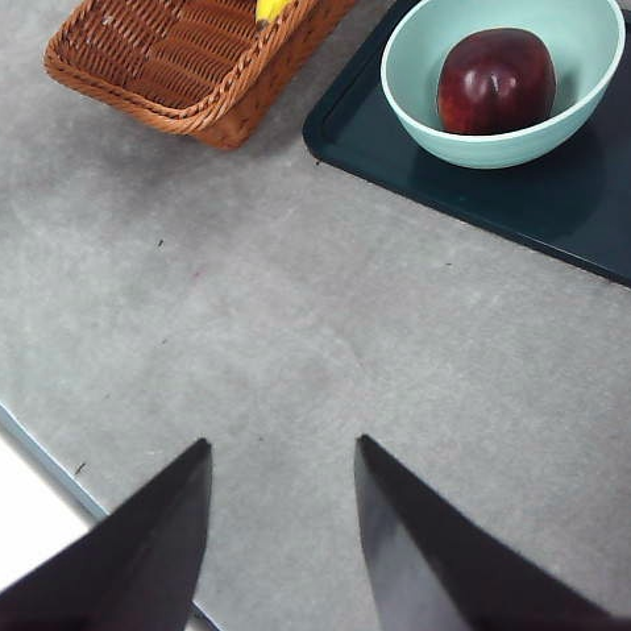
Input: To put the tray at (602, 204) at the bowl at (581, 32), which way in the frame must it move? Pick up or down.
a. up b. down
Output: a.
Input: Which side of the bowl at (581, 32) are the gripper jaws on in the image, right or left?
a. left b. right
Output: a.
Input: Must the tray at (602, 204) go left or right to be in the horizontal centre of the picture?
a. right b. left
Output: b.
